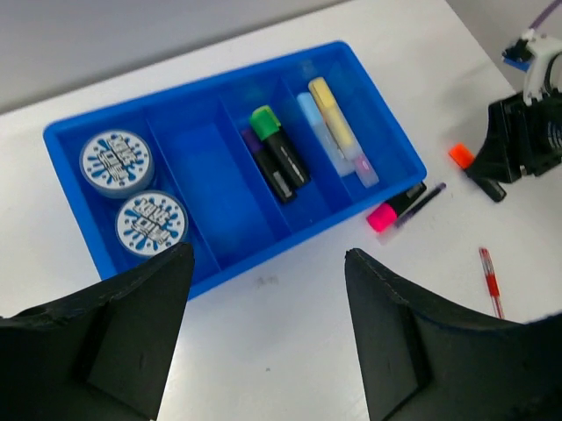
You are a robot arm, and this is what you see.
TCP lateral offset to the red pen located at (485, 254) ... Right 29 cm
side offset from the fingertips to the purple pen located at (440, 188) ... Right 23 cm
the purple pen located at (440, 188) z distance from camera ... 49 cm
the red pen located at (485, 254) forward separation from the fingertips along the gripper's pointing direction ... 18 cm
